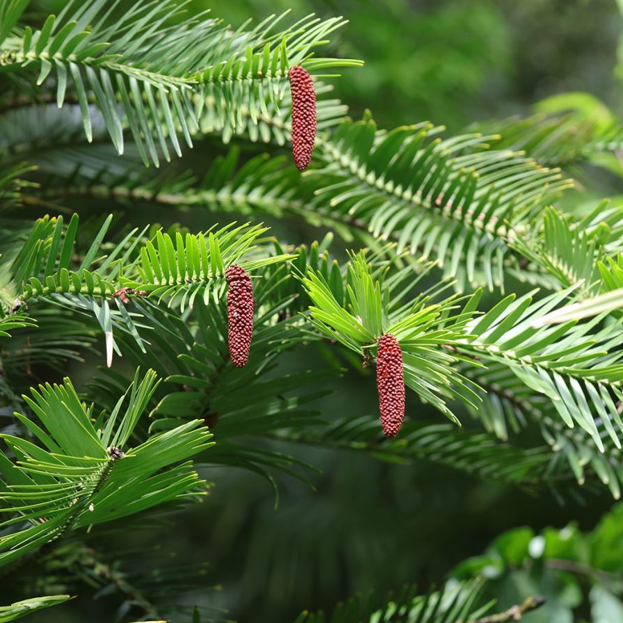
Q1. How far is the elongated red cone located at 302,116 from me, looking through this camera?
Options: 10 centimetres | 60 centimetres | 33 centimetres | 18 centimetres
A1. 60 centimetres

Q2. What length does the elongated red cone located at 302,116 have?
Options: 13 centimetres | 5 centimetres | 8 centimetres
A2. 5 centimetres

